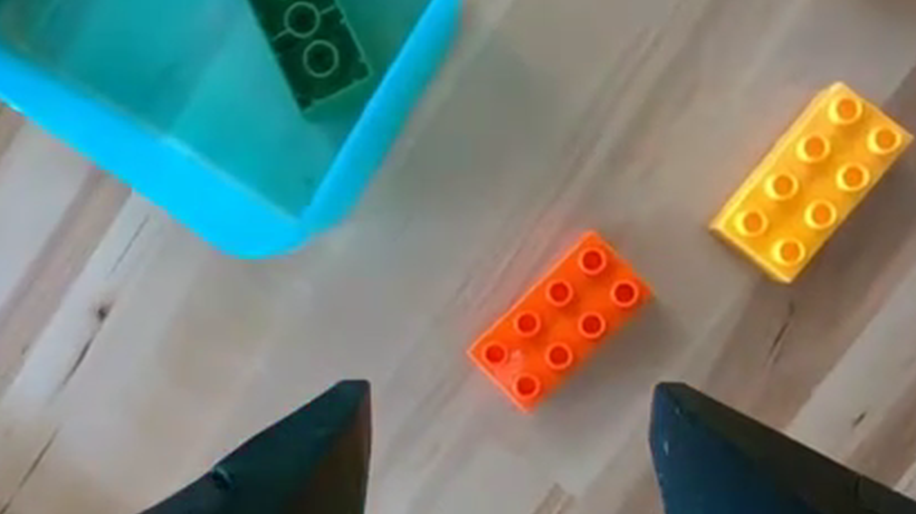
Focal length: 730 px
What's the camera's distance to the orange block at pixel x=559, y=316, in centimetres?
26.1
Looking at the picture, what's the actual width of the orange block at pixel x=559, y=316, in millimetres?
32
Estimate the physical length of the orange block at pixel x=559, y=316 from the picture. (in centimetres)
6.4
